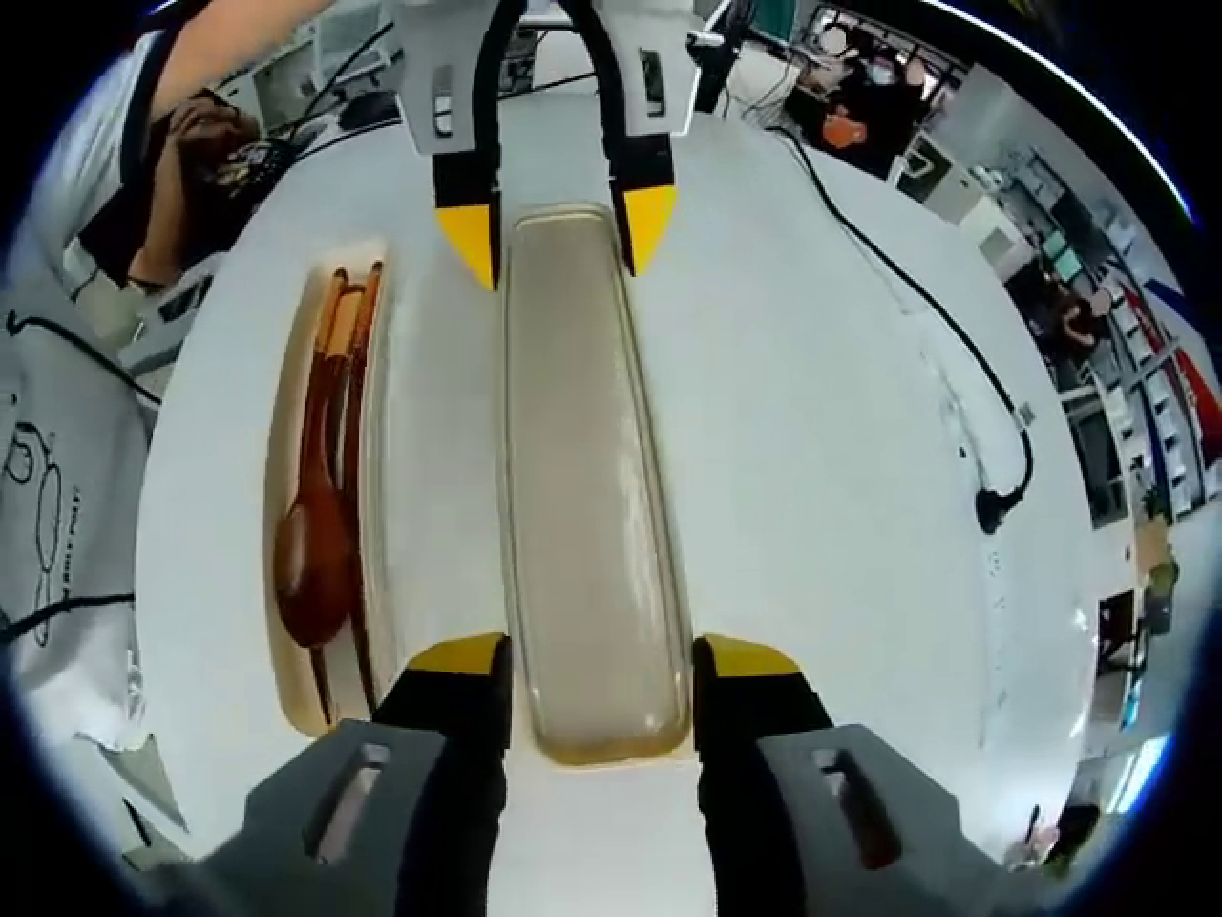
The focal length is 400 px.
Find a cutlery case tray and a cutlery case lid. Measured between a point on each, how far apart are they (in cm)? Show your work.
Cutlery case tray: at (291, 631), depth ≈ 10.3 cm
Cutlery case lid: at (592, 480), depth ≈ 13.5 cm
Difference in the image plane ≈ 12.3 cm
Depth difference = 13.5 − 10.3 = 3.2 cm
Total distance = √(difference in the image plane² + depth difference²) = √(12.3² + 3.2²) = 12.7 cm
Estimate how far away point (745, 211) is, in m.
0.28
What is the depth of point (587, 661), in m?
0.11
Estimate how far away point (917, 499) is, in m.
0.20
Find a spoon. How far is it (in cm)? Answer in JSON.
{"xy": [312, 533], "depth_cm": 12.1}
